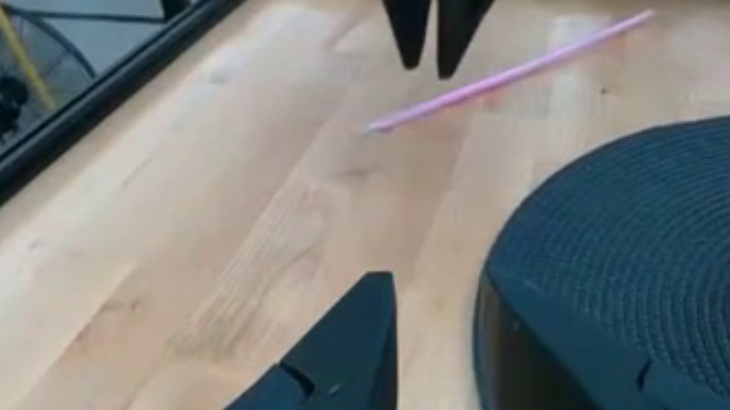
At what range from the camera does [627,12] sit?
22.99 inches

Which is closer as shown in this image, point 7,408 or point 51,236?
point 7,408

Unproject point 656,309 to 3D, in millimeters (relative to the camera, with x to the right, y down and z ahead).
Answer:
(130, 47, 321)

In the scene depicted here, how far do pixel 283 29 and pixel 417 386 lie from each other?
39.7cm

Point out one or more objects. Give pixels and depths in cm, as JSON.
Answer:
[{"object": "straw", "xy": [506, 80], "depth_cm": 50.9}]

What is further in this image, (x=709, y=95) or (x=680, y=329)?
(x=709, y=95)

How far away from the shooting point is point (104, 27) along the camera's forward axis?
2.949 m

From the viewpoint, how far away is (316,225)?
1.289 ft

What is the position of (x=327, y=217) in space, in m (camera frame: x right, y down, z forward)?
(-0.021, 0.006, 0.398)

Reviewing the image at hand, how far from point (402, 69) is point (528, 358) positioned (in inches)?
18.38

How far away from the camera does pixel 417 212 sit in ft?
1.296

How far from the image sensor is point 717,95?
0.468 metres

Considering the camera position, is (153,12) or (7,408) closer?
(7,408)

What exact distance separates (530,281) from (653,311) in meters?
0.056

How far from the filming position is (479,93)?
495mm

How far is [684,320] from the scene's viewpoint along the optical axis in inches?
12.43

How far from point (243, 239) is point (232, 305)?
1.98 inches

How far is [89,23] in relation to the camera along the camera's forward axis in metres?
3.004
